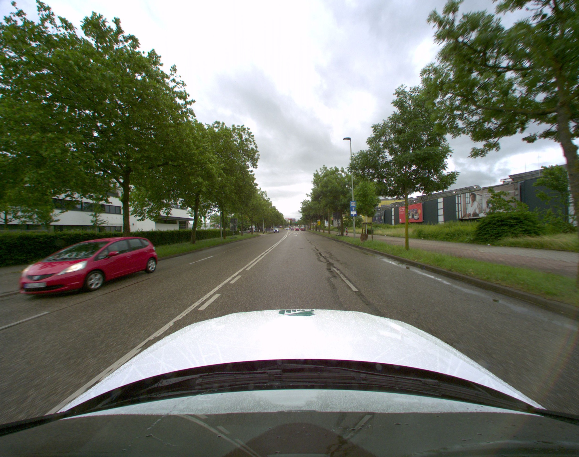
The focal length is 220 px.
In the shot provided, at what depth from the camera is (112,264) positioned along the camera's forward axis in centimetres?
691

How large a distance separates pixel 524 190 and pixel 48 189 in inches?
1392

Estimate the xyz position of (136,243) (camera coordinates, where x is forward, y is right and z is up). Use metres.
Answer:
(8.61, -6.24, -0.64)

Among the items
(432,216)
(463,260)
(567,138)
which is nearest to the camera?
(567,138)

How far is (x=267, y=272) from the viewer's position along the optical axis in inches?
295

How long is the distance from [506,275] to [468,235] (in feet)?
37.9

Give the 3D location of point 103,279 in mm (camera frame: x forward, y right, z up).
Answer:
(6621, -5814, -1590)

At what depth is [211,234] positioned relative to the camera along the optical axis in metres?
38.8

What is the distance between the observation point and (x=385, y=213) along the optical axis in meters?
52.4

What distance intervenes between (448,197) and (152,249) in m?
36.4

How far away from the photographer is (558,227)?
42.4 ft

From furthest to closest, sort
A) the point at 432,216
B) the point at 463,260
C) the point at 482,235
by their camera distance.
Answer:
the point at 432,216 > the point at 482,235 > the point at 463,260

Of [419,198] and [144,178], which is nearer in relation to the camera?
[144,178]

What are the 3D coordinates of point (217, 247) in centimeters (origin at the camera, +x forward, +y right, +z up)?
(2098, -738, -197)

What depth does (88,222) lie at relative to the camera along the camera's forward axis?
31396 mm

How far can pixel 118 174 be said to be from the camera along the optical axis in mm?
13080

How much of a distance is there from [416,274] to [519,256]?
5.35 metres

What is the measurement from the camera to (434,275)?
6.62 m

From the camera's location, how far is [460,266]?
6.76 m

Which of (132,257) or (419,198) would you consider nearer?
(132,257)

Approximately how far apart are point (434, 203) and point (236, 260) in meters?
35.0

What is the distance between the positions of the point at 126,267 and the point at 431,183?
567 inches

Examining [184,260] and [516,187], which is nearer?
[184,260]
